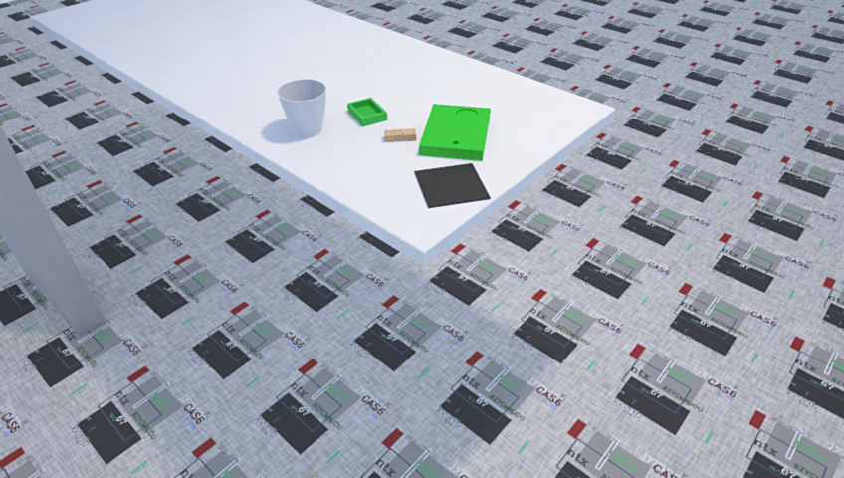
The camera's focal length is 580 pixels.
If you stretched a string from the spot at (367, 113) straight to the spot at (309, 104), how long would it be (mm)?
151 mm
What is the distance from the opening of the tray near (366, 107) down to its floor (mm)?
12 mm
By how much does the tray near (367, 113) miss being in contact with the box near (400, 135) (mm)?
52 mm
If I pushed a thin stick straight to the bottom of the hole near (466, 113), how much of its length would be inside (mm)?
3 mm
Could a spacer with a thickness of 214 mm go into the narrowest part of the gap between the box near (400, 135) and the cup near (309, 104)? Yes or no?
No
